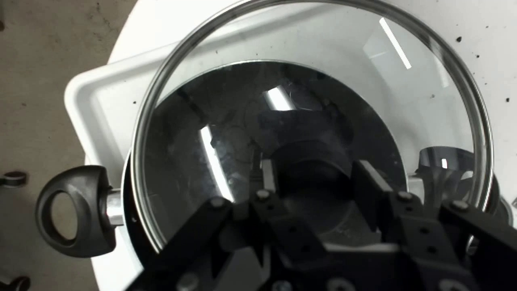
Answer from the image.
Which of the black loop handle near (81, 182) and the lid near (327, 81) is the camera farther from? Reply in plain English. My answer is the black loop handle.
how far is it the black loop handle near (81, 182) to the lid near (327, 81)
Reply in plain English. Just about 23.1cm.
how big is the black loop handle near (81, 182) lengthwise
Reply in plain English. Best guess, 8.7cm.
